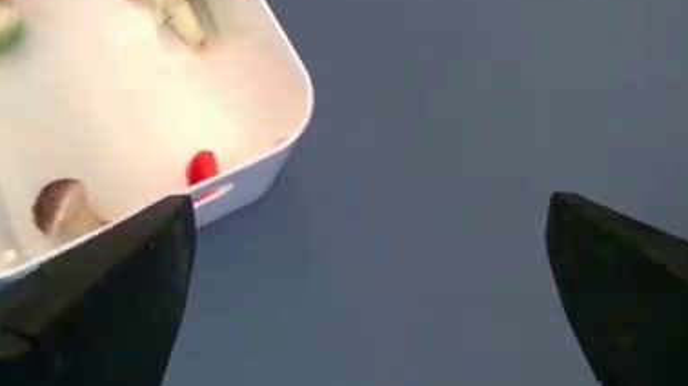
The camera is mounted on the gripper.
The white tray at 264,37: offset from the fingertips, in the hand frame? Answer in a sentence.
Answer: In the tool frame, the white tray at 264,37 is offset from the fingertips by 3.2 cm left, 0.4 cm up and 14.3 cm forward.
